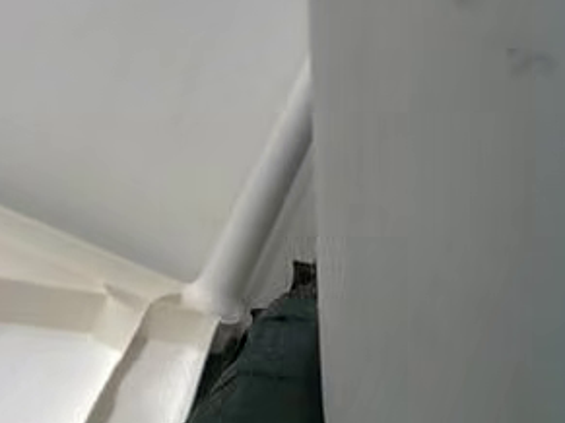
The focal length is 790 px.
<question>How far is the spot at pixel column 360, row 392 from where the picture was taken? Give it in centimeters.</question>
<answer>about 6.4 centimeters</answer>
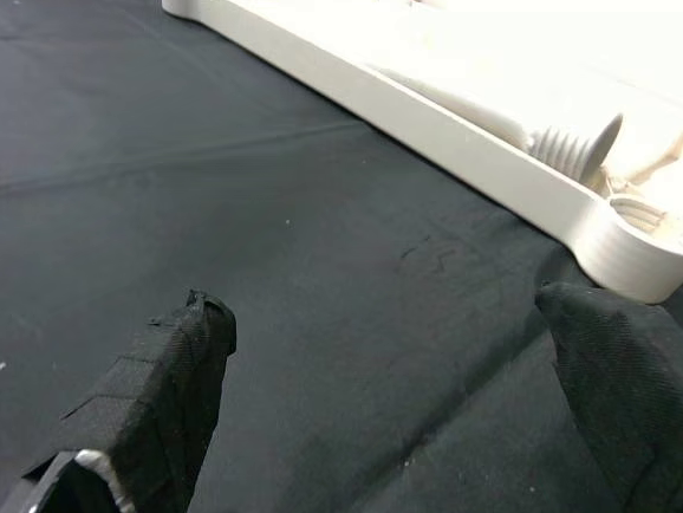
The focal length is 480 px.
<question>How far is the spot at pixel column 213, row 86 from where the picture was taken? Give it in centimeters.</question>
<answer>about 38.7 centimeters</answer>
